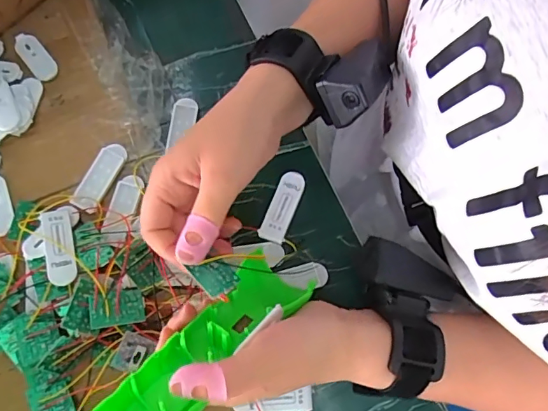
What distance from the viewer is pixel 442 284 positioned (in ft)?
1.046

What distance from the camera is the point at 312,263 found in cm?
36.8

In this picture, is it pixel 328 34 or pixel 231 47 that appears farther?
pixel 231 47

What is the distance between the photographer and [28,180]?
0.383 meters

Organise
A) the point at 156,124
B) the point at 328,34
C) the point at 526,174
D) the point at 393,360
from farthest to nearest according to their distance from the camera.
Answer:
the point at 156,124 → the point at 328,34 → the point at 393,360 → the point at 526,174

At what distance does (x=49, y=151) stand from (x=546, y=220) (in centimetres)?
35.8

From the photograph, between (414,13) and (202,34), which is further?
(202,34)

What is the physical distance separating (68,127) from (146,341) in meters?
0.189

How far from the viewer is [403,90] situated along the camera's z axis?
1.023 ft

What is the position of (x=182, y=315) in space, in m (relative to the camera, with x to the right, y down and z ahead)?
(-0.055, 0.067, 0.285)

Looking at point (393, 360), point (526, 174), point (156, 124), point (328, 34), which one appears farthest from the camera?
point (156, 124)

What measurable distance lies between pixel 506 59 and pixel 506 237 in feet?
0.289

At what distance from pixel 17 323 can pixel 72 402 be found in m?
0.069

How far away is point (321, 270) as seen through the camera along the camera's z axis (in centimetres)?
36.7

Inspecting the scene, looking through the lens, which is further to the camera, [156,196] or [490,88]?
[156,196]

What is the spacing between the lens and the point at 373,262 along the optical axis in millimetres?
311

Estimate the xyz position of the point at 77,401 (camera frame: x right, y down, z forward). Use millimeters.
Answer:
(-139, 138, 334)

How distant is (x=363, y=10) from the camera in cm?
33.7

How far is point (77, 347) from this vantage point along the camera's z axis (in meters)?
0.330

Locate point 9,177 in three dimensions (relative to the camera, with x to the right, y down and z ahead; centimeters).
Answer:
(-21.3, -2.3, 38.2)

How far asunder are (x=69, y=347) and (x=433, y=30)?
0.312 metres

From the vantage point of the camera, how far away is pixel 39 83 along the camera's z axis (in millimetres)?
395

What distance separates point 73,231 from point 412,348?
10.27 inches
